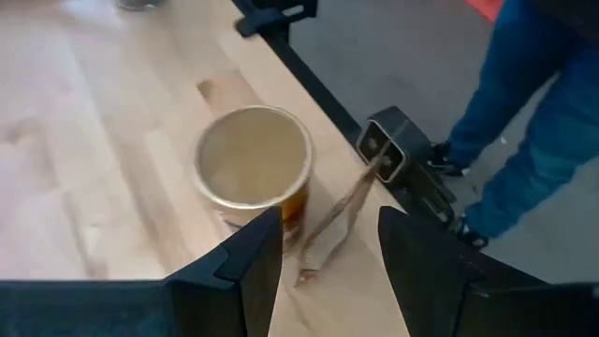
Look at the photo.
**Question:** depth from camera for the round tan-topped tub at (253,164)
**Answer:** 14.2 centimetres

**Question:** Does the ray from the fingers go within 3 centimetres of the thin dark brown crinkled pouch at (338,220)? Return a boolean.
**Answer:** False

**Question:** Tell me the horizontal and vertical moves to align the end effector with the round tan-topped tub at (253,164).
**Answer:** Left: 3.3 centimetres, up: 1.0 centimetres

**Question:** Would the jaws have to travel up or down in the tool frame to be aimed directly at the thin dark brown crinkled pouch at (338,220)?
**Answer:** Down

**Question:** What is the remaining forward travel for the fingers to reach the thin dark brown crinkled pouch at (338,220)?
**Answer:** 11.7 centimetres

